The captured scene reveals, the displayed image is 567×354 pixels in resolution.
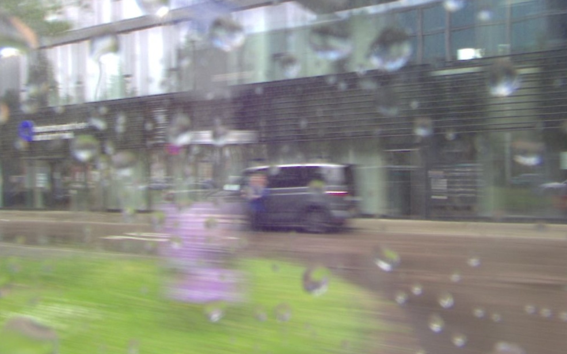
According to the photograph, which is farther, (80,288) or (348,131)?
(348,131)

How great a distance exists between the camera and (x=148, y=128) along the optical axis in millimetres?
24480

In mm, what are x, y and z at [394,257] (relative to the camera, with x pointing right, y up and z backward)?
(2212, -1549, -11346)

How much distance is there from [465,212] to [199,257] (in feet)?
49.2

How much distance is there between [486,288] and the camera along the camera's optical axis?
804 centimetres

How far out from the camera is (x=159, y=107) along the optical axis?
24.2m

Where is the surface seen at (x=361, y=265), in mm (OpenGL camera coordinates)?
(1437, -1563, -10455)

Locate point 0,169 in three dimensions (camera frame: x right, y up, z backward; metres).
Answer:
(-15.40, 0.39, -30.53)

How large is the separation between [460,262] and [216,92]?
691 centimetres

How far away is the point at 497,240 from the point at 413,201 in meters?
8.97

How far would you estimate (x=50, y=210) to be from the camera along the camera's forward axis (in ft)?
90.9

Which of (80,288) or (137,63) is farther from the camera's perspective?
(137,63)

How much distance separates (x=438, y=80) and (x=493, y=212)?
15.4 feet

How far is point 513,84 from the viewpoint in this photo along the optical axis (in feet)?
65.0

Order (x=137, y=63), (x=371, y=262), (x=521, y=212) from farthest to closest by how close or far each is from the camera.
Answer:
(x=137, y=63), (x=521, y=212), (x=371, y=262)

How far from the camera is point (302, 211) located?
1577 centimetres

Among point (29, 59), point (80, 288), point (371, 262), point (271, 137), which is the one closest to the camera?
point (80, 288)

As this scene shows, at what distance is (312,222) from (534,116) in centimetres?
757

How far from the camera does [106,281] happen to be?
23.0 feet

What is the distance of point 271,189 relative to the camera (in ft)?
53.2

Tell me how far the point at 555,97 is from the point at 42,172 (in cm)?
2936

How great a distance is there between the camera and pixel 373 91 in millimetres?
20431

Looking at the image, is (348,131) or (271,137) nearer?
(348,131)
